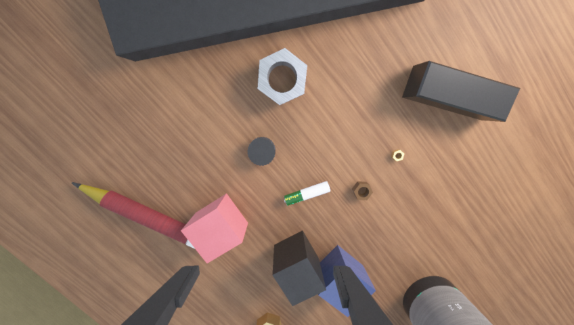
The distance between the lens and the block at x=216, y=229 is 21 cm.
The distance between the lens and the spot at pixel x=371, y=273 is 27 cm.
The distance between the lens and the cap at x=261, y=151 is 22 cm.
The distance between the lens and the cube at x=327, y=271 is 24 cm.
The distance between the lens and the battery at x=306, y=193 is 23 cm.
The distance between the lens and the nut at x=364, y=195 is 24 cm.
